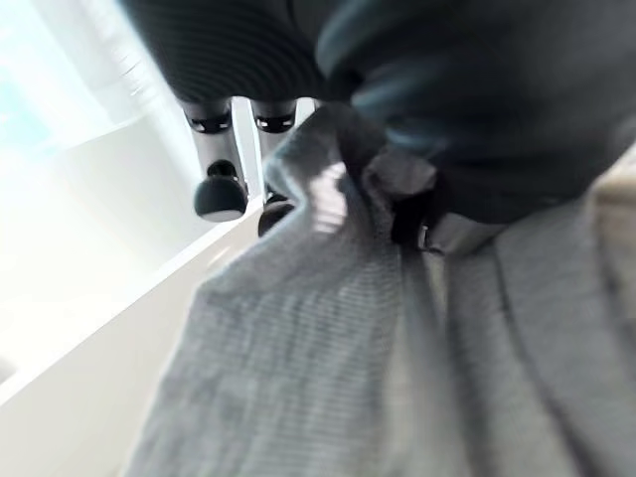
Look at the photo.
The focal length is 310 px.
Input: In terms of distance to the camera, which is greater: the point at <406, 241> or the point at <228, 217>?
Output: The point at <228, 217>
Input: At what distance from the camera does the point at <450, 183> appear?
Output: 6.9 cm
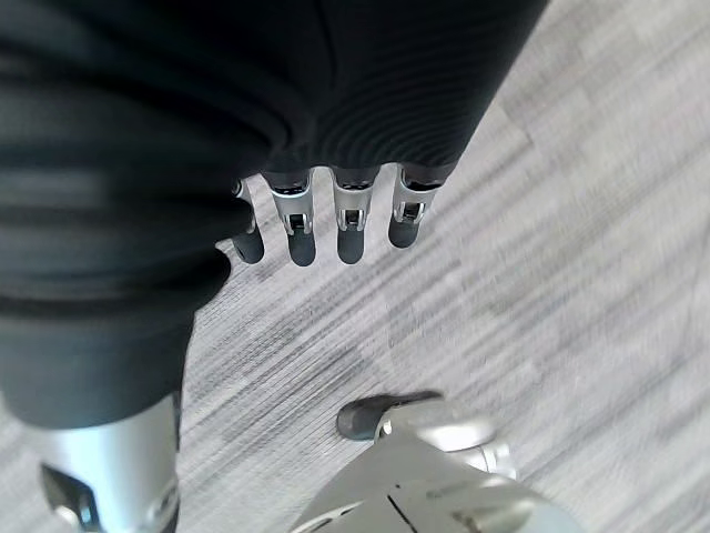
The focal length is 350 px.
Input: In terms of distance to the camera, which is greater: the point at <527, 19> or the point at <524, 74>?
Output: The point at <524, 74>
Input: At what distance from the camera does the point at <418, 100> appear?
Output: 7.7 cm
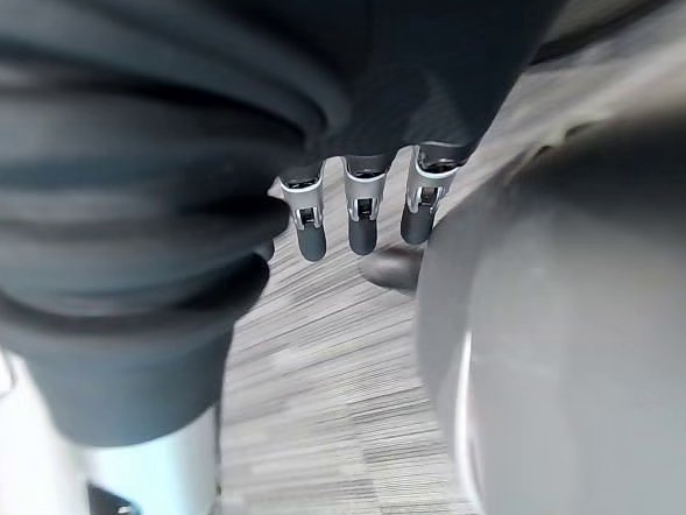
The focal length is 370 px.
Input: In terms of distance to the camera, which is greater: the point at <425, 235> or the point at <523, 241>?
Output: The point at <425, 235>
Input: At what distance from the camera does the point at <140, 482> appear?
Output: 7.8 cm
